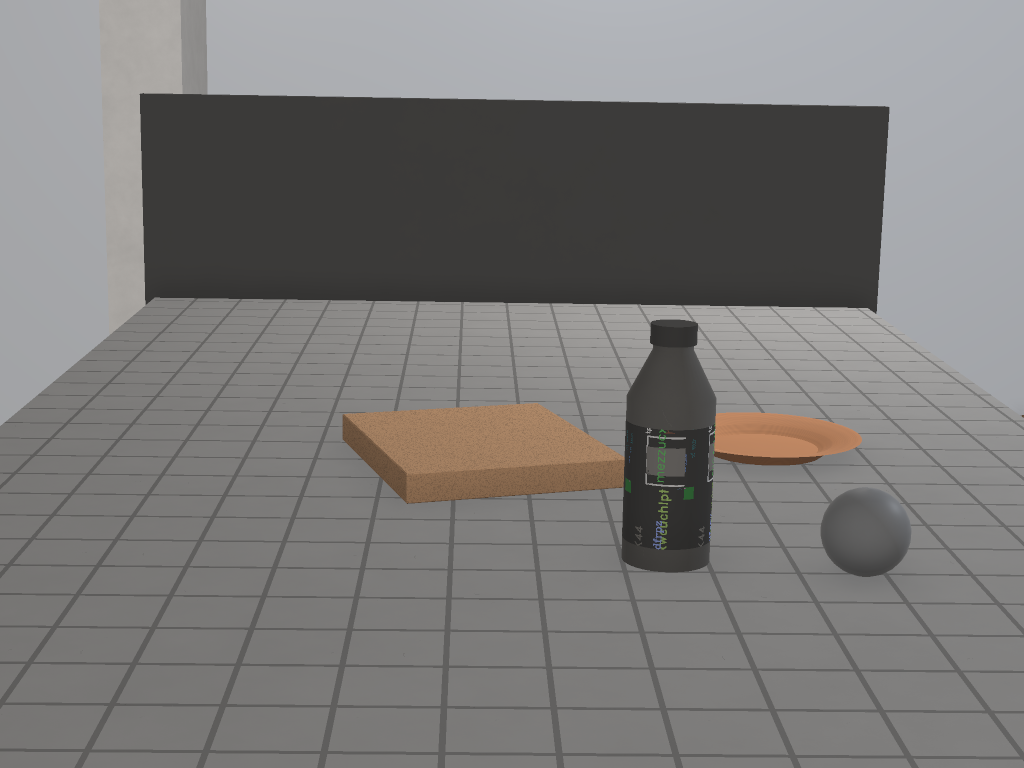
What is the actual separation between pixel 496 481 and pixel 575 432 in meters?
0.131

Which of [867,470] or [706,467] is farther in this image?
[867,470]

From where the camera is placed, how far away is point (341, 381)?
1.638 meters

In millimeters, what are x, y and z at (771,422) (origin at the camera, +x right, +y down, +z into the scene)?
(223, 33, 1449)

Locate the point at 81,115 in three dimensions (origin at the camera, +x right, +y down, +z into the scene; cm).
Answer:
(-113.1, -70.6, 442.1)

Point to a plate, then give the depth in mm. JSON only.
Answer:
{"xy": [779, 438], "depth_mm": 1421}

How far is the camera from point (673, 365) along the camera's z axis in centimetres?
105.9

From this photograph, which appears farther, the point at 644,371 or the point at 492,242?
the point at 492,242

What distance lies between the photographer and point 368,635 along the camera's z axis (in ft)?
3.126

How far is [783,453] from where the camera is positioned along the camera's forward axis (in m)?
1.370

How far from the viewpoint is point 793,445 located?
1398 mm

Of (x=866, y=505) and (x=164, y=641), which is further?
(x=866, y=505)

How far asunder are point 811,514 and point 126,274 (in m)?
3.134

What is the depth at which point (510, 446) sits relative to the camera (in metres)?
1.299

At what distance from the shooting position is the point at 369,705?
33.63 inches

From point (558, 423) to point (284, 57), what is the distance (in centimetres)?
334.5

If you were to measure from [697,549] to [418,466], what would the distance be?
0.814 ft

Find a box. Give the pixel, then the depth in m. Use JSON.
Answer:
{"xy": [481, 452], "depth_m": 1.278}

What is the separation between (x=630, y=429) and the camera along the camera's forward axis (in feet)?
3.521
